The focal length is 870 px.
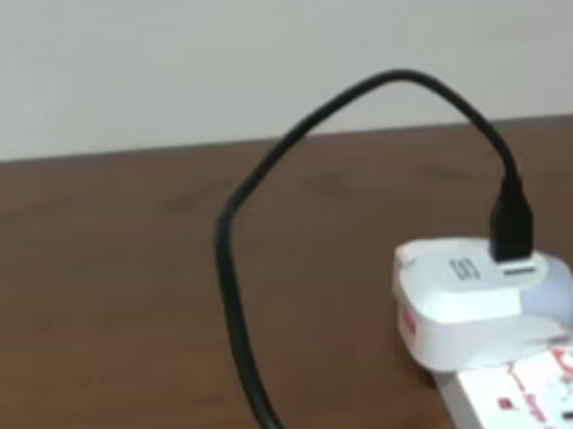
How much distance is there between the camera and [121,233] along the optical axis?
51.8cm

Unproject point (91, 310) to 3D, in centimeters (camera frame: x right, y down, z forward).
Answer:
(-10.1, 5.0, 44.4)

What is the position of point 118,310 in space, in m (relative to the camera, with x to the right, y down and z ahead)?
(-0.087, 0.050, 0.444)

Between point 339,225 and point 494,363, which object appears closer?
point 494,363

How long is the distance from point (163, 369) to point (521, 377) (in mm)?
160

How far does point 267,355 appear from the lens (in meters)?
0.405

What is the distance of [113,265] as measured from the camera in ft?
1.583

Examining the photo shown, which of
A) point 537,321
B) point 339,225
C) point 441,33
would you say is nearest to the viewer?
point 537,321

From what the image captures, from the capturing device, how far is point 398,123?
0.645m

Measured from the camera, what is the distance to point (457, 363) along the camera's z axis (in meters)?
0.348

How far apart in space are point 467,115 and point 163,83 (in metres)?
0.219

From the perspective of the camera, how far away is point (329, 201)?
1.786ft

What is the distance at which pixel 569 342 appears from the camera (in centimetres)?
36.2

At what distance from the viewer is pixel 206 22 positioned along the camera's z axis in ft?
1.934

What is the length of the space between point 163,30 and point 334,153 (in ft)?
0.470

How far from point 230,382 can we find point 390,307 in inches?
3.80

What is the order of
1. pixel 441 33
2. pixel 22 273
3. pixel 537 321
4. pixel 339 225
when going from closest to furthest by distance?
1. pixel 537 321
2. pixel 22 273
3. pixel 339 225
4. pixel 441 33

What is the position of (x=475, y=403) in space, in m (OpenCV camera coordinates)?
(0.073, 0.074, 0.335)

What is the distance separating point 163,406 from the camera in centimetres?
37.5

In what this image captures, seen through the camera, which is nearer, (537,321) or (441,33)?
(537,321)

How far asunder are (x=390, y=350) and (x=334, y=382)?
0.035 meters

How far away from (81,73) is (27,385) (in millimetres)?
268

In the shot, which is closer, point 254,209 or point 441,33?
point 254,209
